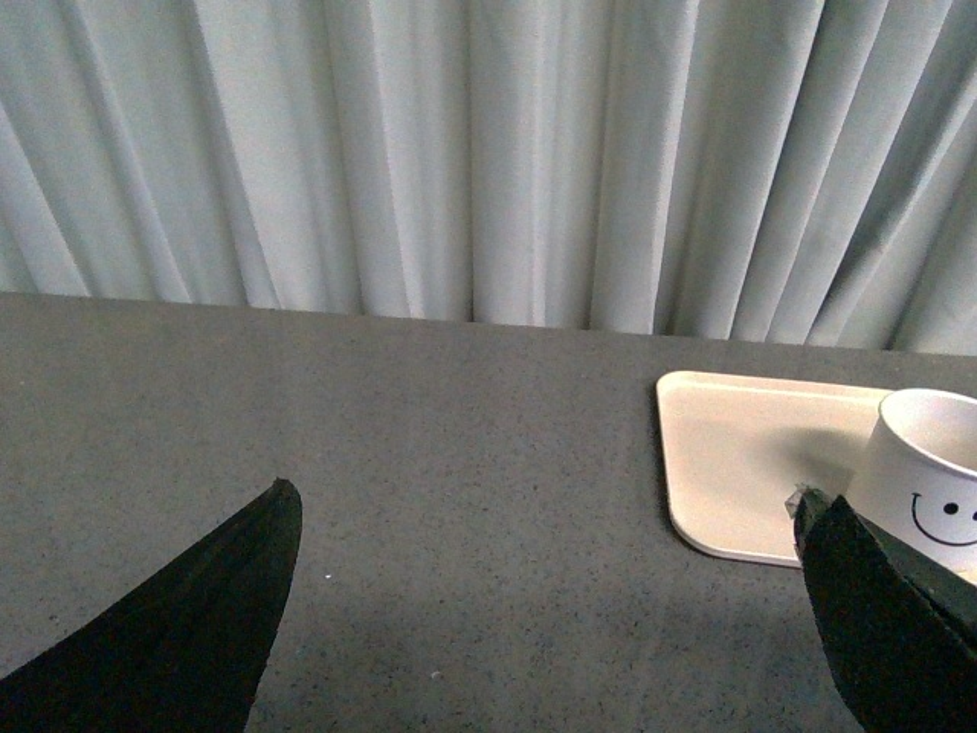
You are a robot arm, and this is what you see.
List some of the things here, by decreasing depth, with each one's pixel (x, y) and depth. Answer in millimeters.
white curtain: [799, 171]; 544 mm
beige tray: [736, 448]; 502 mm
white mug: [916, 475]; 366 mm

